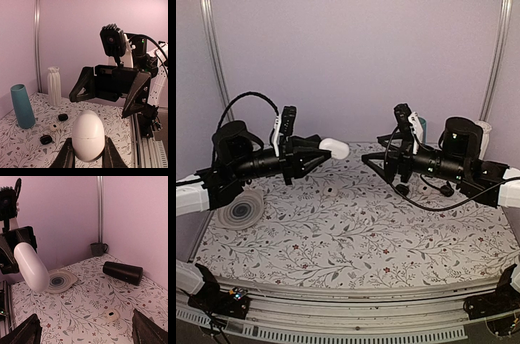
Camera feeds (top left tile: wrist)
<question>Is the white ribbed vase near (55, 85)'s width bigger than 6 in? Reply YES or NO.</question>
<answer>NO</answer>
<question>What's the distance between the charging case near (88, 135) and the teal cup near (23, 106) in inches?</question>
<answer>19.8 in</answer>
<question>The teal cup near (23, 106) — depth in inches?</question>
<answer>18.7 in</answer>
